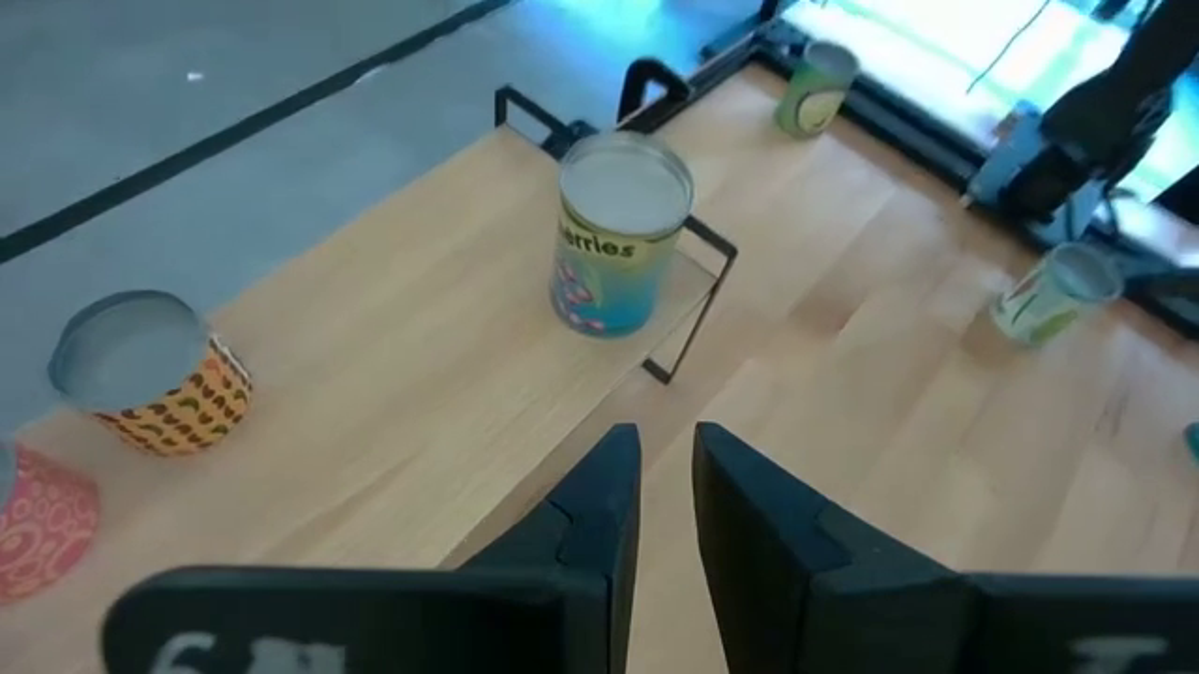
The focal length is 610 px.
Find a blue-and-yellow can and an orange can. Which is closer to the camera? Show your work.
Blue-and-yellow can: at (626, 186), depth ≈ 30.1 cm
Orange can: at (143, 367), depth ≈ 26.5 cm
Compare the depths: 26.5 < 30.1
Closer to the camera: orange can
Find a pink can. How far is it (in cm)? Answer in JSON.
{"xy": [47, 495], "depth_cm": 25.1}
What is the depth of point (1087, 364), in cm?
60.1
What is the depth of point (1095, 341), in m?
0.62
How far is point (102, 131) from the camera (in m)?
1.67
